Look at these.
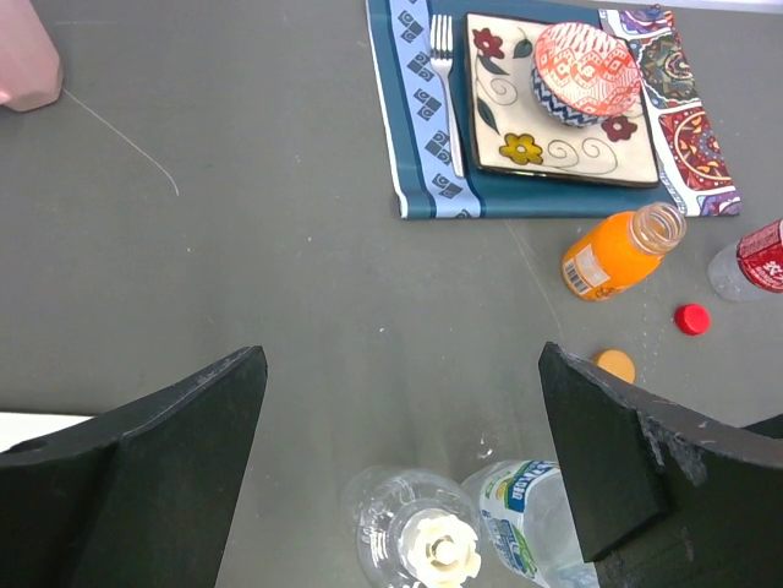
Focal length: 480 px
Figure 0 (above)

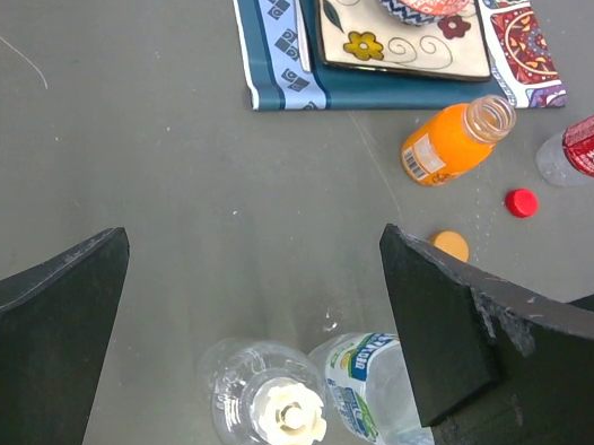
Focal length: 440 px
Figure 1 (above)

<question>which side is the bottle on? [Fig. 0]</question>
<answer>right</answer>
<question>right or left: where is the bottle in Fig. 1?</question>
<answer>right</answer>
